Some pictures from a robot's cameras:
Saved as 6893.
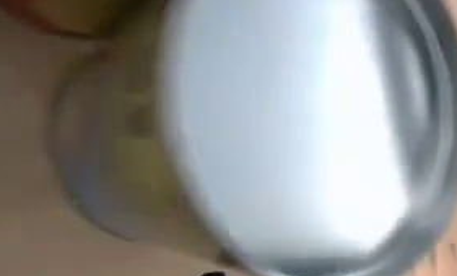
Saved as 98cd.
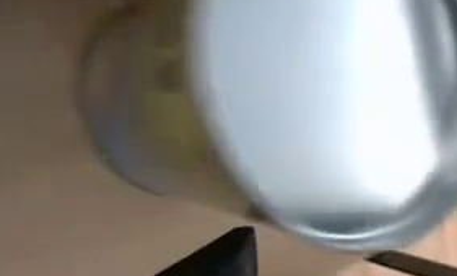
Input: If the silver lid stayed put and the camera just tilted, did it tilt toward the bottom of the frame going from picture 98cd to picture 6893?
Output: no
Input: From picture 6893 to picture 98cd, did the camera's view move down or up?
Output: down
